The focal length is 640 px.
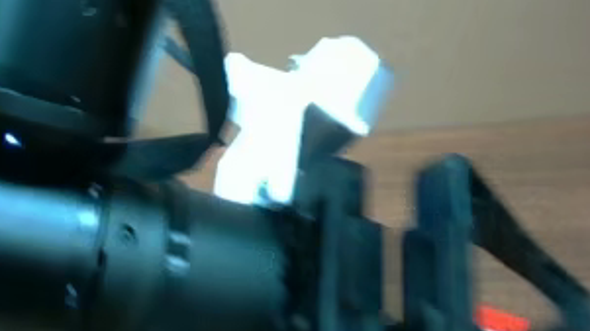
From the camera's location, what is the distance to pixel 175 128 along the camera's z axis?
0.643 meters

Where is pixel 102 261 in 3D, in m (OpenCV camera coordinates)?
(-0.044, 0.022, 0.142)

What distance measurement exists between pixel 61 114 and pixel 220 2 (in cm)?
46.0

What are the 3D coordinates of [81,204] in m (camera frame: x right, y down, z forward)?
(-0.049, 0.009, 0.143)

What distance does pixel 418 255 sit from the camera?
16.6cm

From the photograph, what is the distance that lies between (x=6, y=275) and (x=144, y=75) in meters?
0.055

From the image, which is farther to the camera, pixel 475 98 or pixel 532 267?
pixel 475 98

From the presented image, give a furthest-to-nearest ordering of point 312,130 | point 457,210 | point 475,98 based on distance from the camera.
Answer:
point 475,98, point 312,130, point 457,210

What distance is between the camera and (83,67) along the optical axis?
0.136m

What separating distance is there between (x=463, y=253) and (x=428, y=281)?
0.011 m

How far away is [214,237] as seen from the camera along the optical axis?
0.512 ft

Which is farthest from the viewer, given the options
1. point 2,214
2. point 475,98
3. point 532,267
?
point 475,98

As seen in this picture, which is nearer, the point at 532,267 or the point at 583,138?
the point at 532,267

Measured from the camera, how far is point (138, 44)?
0.145m

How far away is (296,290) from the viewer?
0.529 feet

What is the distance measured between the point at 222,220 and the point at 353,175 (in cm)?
3.8

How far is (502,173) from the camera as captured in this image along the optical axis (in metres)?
0.528

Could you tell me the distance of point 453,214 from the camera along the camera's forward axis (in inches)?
6.34

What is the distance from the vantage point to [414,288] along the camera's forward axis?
0.533ft

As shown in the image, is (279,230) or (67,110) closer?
(67,110)

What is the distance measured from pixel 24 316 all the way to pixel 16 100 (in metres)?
0.049

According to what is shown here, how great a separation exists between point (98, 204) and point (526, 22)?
50.8 centimetres

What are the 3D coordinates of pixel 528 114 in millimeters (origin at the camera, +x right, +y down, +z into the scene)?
(216, -48, 609)
